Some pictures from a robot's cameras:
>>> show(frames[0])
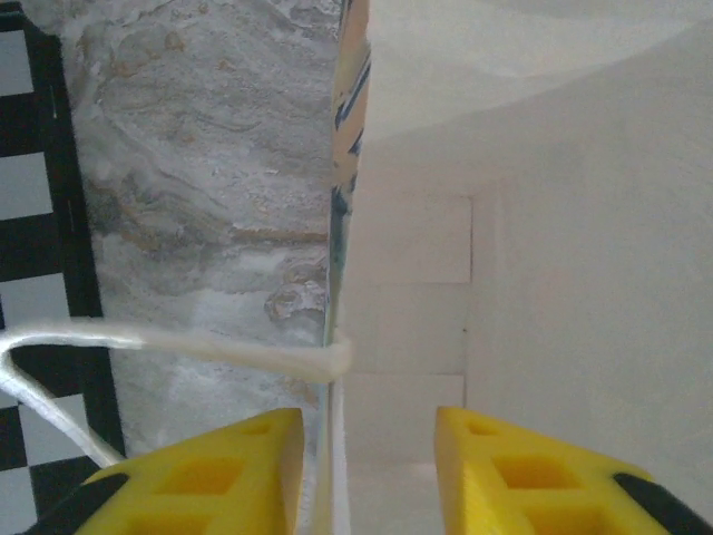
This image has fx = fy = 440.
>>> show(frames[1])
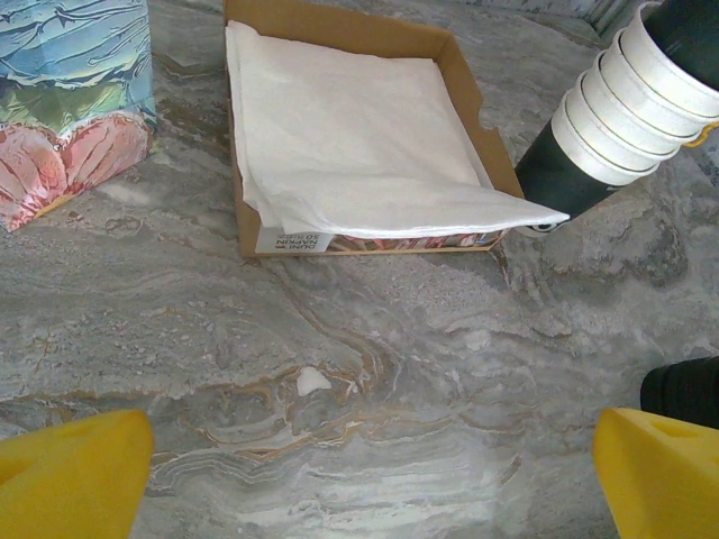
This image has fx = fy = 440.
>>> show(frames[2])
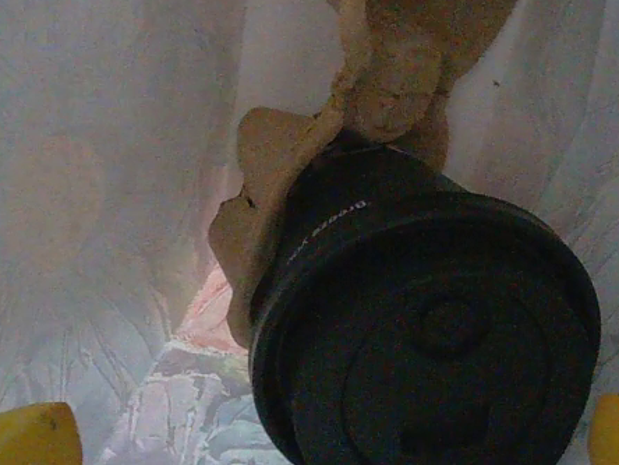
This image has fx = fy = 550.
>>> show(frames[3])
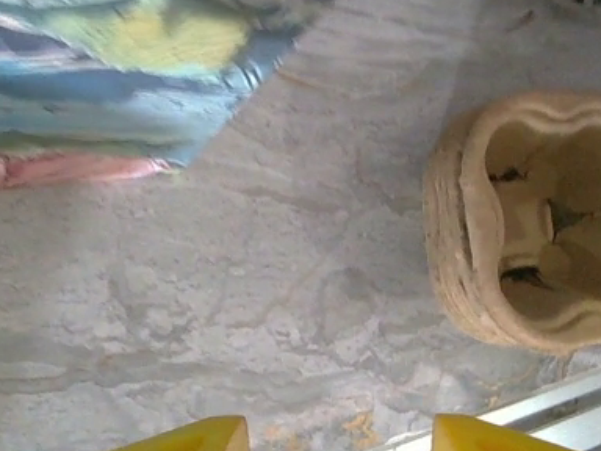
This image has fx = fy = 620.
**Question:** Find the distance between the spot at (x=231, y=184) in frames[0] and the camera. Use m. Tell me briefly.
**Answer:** 0.329 meters.

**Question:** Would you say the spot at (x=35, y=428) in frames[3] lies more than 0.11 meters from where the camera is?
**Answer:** Yes.

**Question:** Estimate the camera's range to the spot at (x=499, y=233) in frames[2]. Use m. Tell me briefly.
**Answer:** 0.102 meters.

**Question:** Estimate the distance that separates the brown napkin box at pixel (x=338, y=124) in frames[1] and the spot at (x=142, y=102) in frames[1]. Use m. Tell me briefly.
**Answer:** approx 0.140 meters

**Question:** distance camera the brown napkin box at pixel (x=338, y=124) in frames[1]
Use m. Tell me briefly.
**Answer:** 0.351 meters, roughly.

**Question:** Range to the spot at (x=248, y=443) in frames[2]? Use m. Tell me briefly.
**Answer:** Close to 0.154 meters.

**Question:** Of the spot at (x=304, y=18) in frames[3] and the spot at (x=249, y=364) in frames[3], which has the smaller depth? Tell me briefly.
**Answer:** The spot at (x=304, y=18) in frames[3] is closer to the camera.

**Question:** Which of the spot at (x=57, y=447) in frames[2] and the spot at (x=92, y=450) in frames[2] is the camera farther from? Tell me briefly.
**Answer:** That would be the spot at (x=92, y=450) in frames[2].

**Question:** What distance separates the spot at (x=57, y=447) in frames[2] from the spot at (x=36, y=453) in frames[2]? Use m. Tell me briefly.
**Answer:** About 0.006 meters.

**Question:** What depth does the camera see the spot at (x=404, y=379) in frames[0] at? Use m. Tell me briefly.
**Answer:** The camera is 0.336 meters from the spot at (x=404, y=379) in frames[0].

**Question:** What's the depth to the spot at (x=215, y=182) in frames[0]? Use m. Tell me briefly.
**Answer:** 0.328 meters from the camera.

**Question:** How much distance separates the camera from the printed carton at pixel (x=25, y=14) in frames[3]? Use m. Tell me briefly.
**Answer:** Its depth is about 0.090 meters.

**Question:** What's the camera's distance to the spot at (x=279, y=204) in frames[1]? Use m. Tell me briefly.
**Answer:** Roughly 0.228 meters from the viewpoint.

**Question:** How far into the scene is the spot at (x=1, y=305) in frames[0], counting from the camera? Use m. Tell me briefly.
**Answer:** The camera is 0.277 meters from the spot at (x=1, y=305) in frames[0].

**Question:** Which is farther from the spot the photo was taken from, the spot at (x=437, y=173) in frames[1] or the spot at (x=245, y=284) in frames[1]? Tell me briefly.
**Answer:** The more distant is the spot at (x=437, y=173) in frames[1].

